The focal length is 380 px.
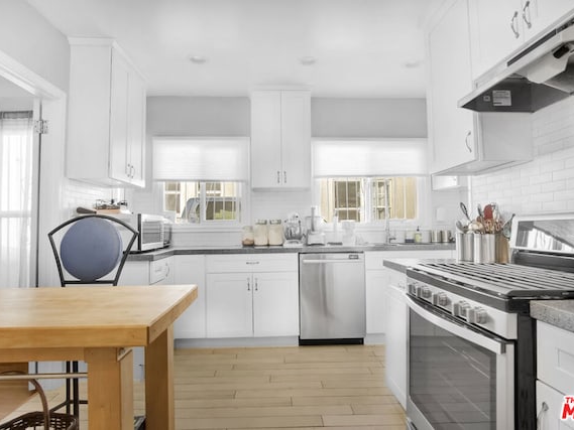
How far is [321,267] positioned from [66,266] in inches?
83.3

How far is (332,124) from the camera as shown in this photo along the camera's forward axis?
4434 millimetres

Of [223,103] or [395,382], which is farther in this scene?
[223,103]

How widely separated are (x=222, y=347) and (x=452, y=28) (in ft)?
10.2

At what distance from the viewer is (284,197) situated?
431 centimetres

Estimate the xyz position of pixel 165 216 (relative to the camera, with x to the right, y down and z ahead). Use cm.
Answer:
(-134, 1, 427)

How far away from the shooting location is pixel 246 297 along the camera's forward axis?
11.8 ft

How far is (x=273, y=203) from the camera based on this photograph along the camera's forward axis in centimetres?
431

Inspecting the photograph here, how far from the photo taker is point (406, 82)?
158 inches

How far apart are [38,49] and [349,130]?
3.02 m

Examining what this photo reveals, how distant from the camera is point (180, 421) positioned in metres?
2.19

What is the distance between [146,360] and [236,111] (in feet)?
11.0

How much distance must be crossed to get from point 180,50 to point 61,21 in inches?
34.6

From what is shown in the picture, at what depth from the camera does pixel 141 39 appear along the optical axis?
3096mm

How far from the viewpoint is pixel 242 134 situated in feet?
14.3

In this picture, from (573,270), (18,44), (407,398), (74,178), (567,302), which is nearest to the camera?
(567,302)

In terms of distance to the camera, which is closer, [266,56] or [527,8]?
[527,8]

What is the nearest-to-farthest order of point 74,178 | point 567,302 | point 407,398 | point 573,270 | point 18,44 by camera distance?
point 567,302 → point 573,270 → point 407,398 → point 18,44 → point 74,178

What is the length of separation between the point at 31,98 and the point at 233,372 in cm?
348

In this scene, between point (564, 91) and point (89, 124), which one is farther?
point (89, 124)

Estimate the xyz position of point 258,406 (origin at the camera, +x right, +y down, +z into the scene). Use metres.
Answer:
(-0.17, 1.18, 2.37)

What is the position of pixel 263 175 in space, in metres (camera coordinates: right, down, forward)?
(-0.24, -0.41, 4.03)

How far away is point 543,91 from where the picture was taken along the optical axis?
176 centimetres
